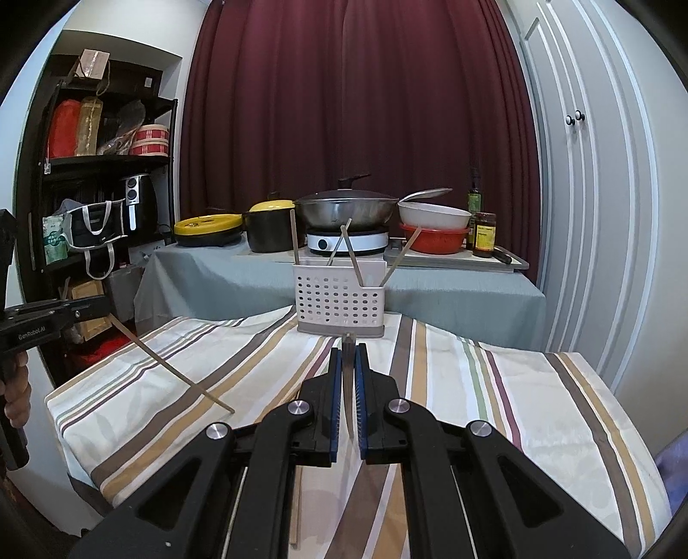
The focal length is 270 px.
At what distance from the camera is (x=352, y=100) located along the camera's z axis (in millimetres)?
933

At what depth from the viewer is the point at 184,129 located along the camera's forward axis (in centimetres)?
106.4

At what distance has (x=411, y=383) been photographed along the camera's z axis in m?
0.39

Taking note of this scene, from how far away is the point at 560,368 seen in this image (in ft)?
1.18

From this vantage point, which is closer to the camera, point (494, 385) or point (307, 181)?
point (494, 385)

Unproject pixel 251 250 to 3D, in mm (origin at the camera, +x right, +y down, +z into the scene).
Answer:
(-348, -142, 896)

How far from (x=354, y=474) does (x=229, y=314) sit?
0.68 metres

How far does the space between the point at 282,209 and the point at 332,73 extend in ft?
2.48

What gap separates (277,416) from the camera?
7.2cm

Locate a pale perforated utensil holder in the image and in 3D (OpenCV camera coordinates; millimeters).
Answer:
(340, 301), at (-16, 22, 519)

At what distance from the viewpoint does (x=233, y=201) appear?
49.60 inches

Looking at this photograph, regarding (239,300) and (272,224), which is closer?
(239,300)

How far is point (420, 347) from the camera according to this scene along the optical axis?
494 mm

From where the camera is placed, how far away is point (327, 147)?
1.10 metres

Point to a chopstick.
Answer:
(170,367)

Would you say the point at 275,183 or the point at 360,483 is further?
the point at 275,183

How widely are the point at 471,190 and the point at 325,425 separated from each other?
33.34 inches

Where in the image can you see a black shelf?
[86,171]

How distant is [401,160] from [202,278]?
0.91 metres

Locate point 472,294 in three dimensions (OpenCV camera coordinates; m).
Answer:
(0.294, 0.011, 0.576)
